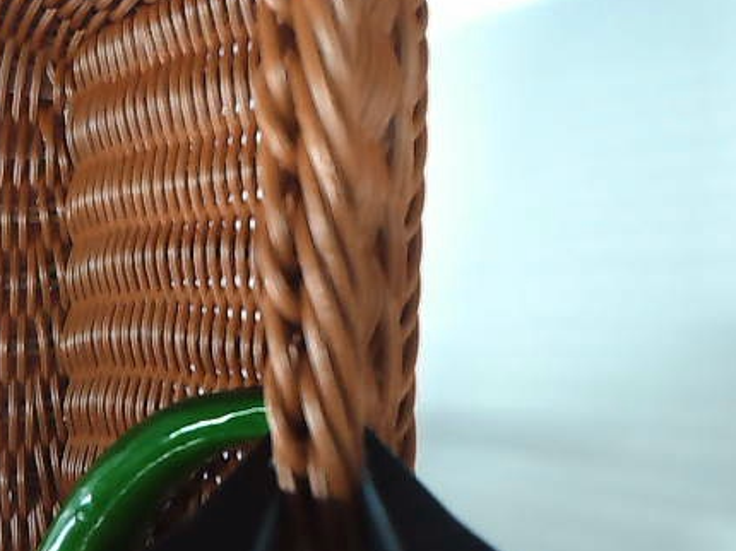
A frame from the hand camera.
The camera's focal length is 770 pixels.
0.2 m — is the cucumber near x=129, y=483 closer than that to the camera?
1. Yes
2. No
1.
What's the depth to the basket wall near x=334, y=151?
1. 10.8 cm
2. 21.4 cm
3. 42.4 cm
1.
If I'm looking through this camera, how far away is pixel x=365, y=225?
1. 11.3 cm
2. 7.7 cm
1.
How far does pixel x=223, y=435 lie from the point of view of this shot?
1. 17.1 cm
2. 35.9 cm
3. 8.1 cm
1.
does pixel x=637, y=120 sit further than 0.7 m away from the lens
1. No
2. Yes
1.
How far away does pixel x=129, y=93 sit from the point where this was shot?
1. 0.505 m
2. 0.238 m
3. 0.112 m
2.
